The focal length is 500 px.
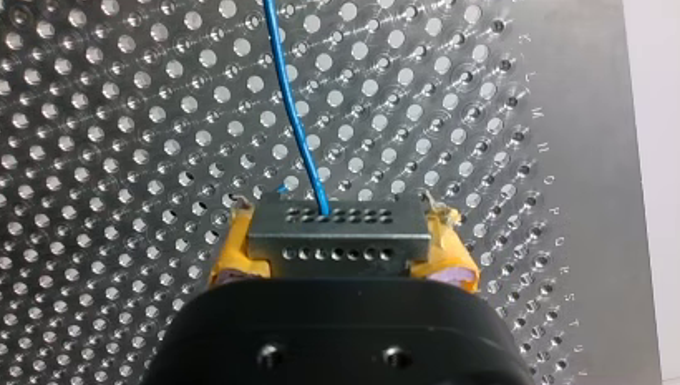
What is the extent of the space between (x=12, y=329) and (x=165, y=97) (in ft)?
0.683

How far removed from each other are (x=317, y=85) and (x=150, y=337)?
209mm

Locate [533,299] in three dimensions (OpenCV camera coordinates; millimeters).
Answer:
(121, 67, 313)

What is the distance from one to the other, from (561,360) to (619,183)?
0.125m

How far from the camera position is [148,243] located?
1.032 ft

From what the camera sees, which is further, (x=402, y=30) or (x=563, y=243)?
(x=563, y=243)

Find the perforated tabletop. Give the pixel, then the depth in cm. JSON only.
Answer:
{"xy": [111, 116], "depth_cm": 28.7}

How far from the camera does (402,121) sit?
278mm

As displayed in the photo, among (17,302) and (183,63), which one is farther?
(17,302)

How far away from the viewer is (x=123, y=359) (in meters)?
0.348

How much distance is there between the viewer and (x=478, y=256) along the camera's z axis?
305mm

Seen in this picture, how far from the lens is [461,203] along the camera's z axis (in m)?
0.293

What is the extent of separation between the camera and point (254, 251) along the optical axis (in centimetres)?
12.4

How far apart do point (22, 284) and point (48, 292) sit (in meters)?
0.018

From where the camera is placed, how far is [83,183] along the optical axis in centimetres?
30.2

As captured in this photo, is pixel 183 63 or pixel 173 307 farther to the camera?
pixel 173 307

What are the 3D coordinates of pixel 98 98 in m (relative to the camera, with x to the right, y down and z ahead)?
(-0.137, -0.053, 0.283)

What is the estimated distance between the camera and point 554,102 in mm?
270

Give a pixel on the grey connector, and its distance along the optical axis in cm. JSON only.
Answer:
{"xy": [340, 241], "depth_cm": 12.0}
